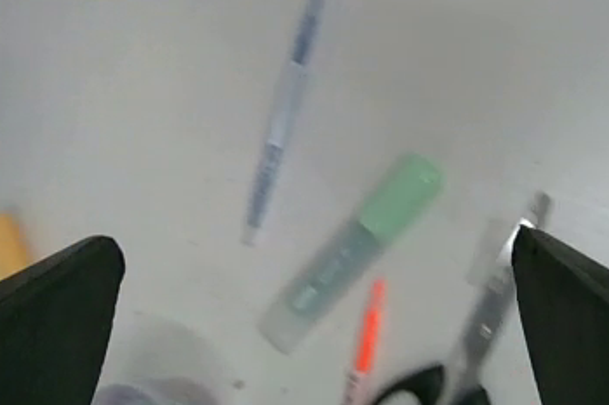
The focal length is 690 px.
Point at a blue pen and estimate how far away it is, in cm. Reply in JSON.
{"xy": [291, 86], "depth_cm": 38.4}
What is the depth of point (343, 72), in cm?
37.9
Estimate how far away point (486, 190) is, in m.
0.34
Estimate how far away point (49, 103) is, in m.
0.42
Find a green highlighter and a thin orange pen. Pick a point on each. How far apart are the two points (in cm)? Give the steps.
Green highlighter: pixel (402, 197), depth ≈ 33.9 cm
Thin orange pen: pixel (354, 402), depth ≈ 32.9 cm
Gap in the image plane ≈ 10.1 cm
Depth gap = 33.9 - 32.9 = 1.0 cm
Straight-line distance = √(gap in the image plane² + depth gap²) = √(10.1² + 1.0²) = 10.1 cm
